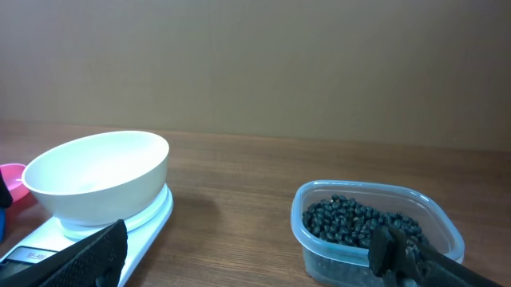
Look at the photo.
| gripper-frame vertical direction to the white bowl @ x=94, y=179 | down |
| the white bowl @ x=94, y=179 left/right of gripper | left |
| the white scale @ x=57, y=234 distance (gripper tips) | 13.3 inches |
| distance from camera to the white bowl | 15.2 inches |
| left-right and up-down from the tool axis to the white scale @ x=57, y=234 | left 9.5 inches / down 6.4 inches |
